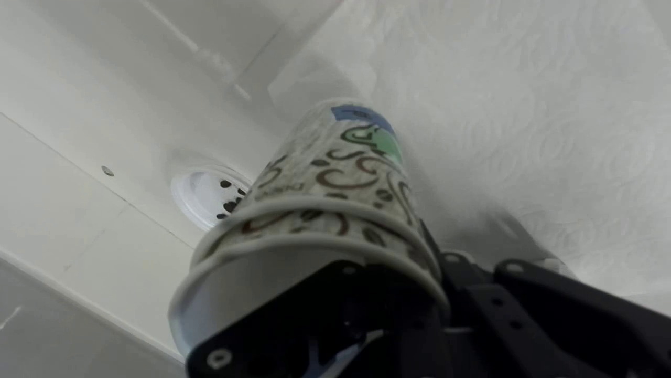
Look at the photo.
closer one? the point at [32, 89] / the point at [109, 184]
the point at [32, 89]
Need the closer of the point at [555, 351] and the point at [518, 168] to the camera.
the point at [555, 351]
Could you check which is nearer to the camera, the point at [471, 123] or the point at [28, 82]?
the point at [471, 123]
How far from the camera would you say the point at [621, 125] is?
19cm
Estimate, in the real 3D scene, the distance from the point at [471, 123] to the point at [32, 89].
37cm
